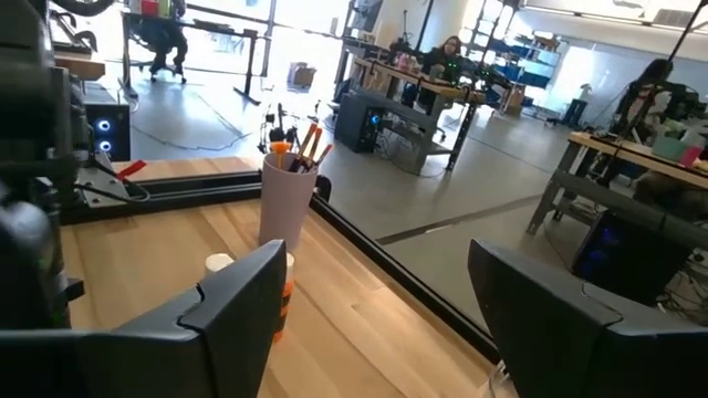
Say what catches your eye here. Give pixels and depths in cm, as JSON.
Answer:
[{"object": "cup", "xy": [287, 199], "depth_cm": 48.4}]

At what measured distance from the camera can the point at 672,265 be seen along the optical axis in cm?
199.3

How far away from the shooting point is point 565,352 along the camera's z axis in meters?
0.067

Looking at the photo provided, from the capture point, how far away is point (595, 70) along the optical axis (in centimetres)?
442.0

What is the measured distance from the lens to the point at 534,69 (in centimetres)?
463.4

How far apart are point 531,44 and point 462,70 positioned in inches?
78.37

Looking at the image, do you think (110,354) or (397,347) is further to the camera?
(397,347)

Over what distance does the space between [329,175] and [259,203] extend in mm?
2340

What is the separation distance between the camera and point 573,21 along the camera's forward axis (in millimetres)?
4418

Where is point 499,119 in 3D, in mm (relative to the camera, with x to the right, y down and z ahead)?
(2122, -1092, 5151)

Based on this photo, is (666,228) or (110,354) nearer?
(110,354)

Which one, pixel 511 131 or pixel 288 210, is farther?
pixel 511 131

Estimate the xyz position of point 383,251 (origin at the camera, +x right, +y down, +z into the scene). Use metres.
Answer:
(0.049, 0.087, 0.560)

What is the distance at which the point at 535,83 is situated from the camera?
15.322 ft

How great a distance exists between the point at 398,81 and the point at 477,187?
130.4 cm

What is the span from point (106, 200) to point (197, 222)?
4.78 inches

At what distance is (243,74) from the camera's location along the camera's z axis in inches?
183.44

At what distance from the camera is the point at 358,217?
243.9cm
